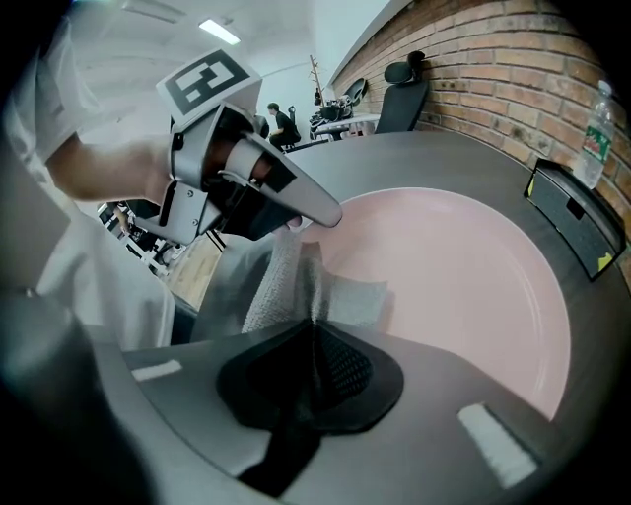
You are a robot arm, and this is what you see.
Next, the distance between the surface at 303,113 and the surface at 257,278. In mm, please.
It comes to 4079 mm.
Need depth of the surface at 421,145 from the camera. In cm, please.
Somewhere near 32.7 cm.
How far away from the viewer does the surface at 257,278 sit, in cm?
It's about 16.4 cm away.
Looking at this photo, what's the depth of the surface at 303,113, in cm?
The surface at 303,113 sits about 277.9 cm away.
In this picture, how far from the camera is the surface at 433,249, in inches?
Approximately 4.8 in.
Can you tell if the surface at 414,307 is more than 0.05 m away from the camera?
yes
